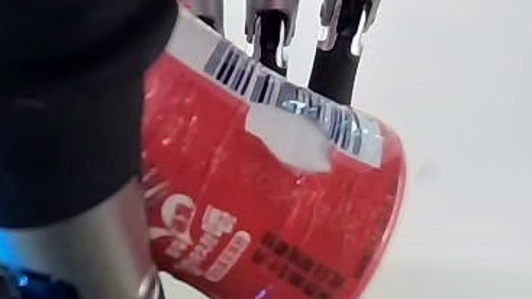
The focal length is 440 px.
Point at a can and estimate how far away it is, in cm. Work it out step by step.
Position in the image: (273, 183)
Endpoints: (194, 287), (306, 90)
Span in pixels = √((306 − 194)² + (287 − 90)²) = 227 px
Actual span ≈ 5.0 cm
Distance = focal length × actual span ÷ span in pixels = 440 × 5.0 ÷ 227 = 9.7 cm
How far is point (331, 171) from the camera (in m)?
0.094
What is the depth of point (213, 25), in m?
0.152
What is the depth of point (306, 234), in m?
0.090
